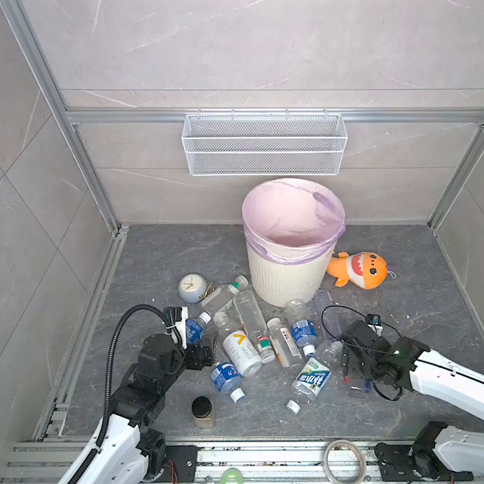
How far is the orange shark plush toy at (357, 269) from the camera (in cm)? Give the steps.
Real size: about 10.7 cm
Edge pixels: (356, 286), (358, 252)
Size in pixels = sqrt((358 - 356)^2 + (286 - 252)^2) = 34 px
Focal length: about 340 px
Distance = focal length * real size / size in pixels = 340 * 10.7 / 34 = 107.0 cm
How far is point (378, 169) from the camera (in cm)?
108.4
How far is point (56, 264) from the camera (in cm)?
92.1
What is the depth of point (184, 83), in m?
0.874
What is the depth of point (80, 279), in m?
1.046
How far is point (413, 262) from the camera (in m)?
1.130
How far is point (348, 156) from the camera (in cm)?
104.9
